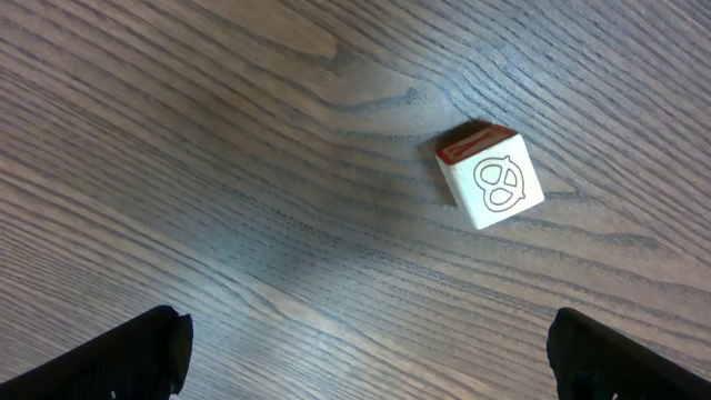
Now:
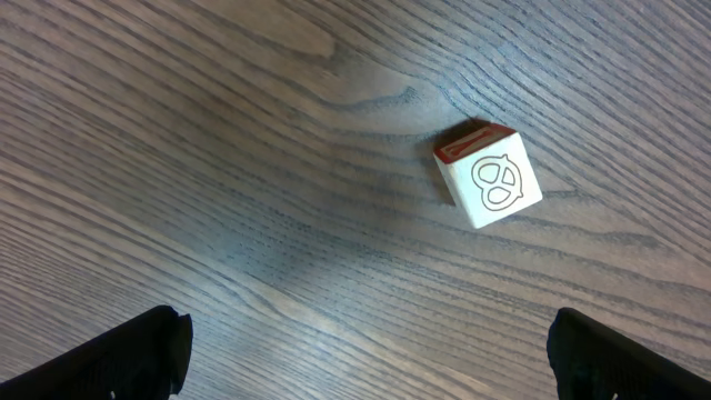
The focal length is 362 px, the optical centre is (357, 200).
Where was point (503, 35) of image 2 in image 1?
[505, 36]
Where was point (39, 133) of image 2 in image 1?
[42, 134]
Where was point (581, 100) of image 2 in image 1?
[583, 102]
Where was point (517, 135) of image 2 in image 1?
[519, 136]
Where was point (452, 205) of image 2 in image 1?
[454, 205]
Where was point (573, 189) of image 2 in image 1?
[575, 190]
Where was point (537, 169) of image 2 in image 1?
[538, 170]
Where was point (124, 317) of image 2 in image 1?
[126, 317]
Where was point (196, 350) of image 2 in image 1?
[197, 350]
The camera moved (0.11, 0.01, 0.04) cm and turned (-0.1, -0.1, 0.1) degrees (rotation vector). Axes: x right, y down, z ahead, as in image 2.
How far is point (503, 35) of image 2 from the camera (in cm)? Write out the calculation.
Match in image 1: (505, 36)
Lens distortion: small
Without the rotation = (505, 36) rotated by (0.1, 0.1, -0.1) degrees = (506, 35)
Shift in x = 506 − 503 = 3 px, too small to triangulate
Depth ≈ 15.3 cm
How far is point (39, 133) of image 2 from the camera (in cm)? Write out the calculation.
Match in image 1: (42, 134)
Lens distortion: small
Without the rotation = (42, 134) rotated by (0.1, 0.1, -0.1) degrees = (43, 134)
Shift in x = 43 − 39 = 4 px, too small to triangulate
Depth ≈ 16.7 cm
